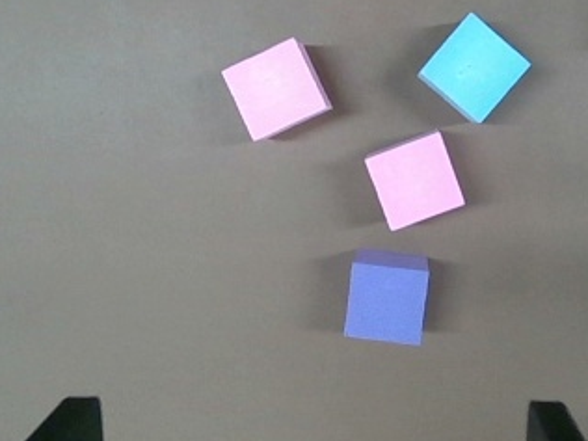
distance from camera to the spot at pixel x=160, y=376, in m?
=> 0.670 metres
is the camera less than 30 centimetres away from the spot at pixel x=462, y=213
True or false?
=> false
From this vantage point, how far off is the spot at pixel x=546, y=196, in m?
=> 0.596 metres
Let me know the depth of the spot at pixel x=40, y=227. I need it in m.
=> 0.664 metres
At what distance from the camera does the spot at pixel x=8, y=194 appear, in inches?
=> 26.1 inches
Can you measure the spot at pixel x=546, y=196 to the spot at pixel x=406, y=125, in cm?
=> 13.3 centimetres
